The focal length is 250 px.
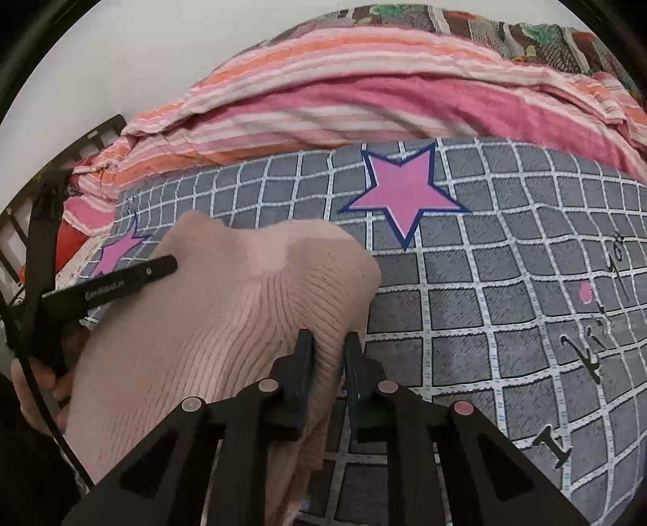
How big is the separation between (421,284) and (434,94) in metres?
0.216

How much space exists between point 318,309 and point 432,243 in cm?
12.8

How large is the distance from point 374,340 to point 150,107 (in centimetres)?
111.9

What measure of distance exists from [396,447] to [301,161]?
0.309 meters

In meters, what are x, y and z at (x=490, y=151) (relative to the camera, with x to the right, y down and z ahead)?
(0.171, -0.131, 0.198)

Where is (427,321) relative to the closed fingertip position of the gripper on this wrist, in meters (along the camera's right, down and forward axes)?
(0.064, -0.007, 0.023)

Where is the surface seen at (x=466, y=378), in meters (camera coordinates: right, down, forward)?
(0.078, 0.058, 0.117)

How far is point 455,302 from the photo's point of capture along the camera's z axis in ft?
0.513

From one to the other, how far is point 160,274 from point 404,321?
201 millimetres

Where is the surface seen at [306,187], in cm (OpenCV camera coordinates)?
(-2.5, -10.2, 27.5)

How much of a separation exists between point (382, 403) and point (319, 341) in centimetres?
4.7

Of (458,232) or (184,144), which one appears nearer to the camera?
(458,232)

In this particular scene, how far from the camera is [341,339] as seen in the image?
0.114 meters

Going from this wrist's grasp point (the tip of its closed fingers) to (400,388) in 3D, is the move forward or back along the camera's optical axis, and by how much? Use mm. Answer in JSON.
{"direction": "back", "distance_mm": 53}

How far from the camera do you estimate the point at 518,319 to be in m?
0.131

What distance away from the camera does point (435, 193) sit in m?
0.222

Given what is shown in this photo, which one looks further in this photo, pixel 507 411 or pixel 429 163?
pixel 429 163

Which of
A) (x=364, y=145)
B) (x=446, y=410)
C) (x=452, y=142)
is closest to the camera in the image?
(x=446, y=410)

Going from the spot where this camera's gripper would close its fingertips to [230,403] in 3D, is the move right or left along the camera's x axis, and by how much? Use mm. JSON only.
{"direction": "left", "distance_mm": 34}

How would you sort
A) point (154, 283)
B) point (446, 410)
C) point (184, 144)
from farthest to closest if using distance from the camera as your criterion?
point (184, 144) → point (154, 283) → point (446, 410)

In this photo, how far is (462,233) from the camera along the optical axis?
0.195m

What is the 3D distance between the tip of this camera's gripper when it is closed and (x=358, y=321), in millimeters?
19

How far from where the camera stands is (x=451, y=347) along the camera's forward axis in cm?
13.4

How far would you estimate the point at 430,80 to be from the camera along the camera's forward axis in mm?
200

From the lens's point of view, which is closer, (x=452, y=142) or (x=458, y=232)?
(x=458, y=232)

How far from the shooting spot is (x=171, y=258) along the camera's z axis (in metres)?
0.195

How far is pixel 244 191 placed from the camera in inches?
11.66
